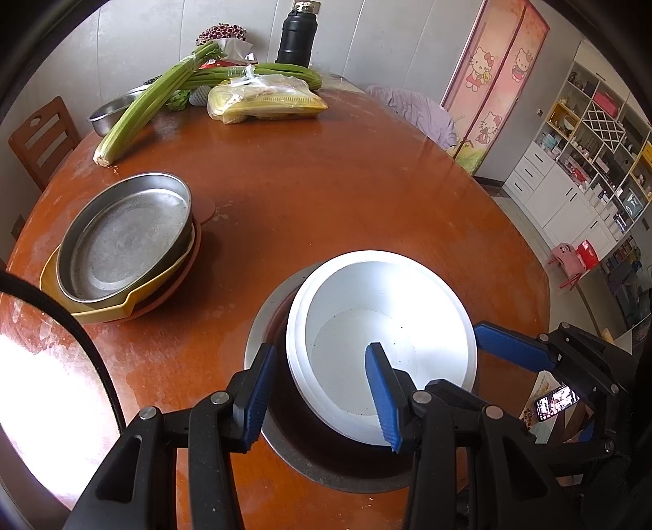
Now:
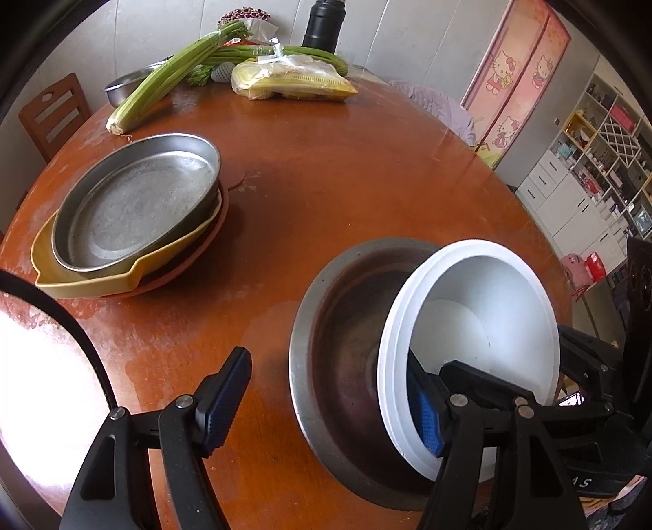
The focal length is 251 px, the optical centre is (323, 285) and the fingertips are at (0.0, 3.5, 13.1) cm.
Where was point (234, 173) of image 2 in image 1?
[208, 205]
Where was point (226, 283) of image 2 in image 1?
[205, 304]
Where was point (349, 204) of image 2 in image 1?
[314, 225]
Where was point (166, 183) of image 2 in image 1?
[149, 219]
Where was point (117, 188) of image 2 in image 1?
[108, 225]
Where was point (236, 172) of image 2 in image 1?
[209, 204]
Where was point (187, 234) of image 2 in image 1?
[169, 267]
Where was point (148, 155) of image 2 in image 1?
[132, 193]
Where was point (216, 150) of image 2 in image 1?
[187, 189]
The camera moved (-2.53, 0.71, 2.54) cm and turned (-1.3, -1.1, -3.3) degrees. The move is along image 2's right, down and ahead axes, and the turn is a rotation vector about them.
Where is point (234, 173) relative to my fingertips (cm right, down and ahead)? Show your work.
Match in image 1: (208, 205)
Lens distortion: too large to triangulate
Depth by eye ≈ 16.6 cm
Right of the camera ≈ -6.6 cm
Down from the camera ≈ -8.4 cm
From the fingertips = (right, down, depth) − fingertips = (-6.6, -8.4, 16.6) − (0.0, 3.5, 13.1) = (-6.6, -11.9, 3.5) cm
Between the fingers? no
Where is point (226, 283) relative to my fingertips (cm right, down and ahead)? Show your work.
Match in image 1: (205, 304)
Lens distortion: too large to triangulate
Depth by eye ≈ 15.1 cm
Right of the camera ≈ -6.1 cm
Down from the camera ≈ -0.1 cm
From the fingertips = (right, down, depth) − fingertips = (-6.1, -0.1, 15.1) − (0.0, 3.5, 13.1) = (-6.1, -3.6, 2.0) cm
Between the fingers? no
